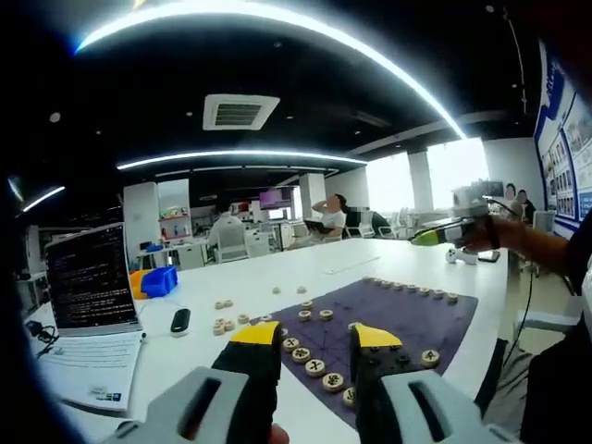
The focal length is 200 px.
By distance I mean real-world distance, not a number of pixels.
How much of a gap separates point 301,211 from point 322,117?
3.925m

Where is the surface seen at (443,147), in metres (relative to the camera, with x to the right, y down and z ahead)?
(3.377, -2.298, 3.697)

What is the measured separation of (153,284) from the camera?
0.537m

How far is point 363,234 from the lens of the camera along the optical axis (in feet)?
12.754

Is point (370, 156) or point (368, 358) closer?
point (368, 358)

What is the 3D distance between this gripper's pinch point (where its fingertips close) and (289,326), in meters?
0.276

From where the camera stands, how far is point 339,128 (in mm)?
3487

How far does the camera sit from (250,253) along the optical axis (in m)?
2.985

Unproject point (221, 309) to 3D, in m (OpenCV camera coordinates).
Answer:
(-0.237, 0.190, 0.461)

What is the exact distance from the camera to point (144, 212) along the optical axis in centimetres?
363.0

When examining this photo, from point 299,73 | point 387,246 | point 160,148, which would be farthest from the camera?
point 160,148

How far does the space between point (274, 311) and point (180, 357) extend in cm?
24.9

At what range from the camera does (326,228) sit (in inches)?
105.44

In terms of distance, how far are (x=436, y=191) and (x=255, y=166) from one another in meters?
4.965

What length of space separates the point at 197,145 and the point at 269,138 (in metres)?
1.473

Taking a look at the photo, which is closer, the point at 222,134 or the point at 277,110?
the point at 277,110

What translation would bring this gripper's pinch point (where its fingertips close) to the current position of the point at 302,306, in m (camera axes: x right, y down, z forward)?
(-0.014, 0.111, 0.318)

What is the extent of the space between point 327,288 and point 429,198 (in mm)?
4963

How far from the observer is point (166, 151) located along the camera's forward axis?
2.678 meters

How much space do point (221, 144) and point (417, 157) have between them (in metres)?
4.772

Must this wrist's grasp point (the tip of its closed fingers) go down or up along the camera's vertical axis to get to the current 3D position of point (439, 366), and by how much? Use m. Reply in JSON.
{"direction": "down", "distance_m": 0.127}

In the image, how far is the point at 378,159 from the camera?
5354 millimetres

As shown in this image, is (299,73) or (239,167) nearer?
(299,73)

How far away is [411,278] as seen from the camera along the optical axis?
53.7 cm

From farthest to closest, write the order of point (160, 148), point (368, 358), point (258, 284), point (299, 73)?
point (160, 148) → point (299, 73) → point (258, 284) → point (368, 358)

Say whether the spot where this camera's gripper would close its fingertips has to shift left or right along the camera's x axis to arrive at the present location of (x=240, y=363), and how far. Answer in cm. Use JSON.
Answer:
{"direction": "left", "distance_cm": 2.7}

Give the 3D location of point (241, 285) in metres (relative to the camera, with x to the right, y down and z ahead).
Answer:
(-0.242, 0.167, 0.652)
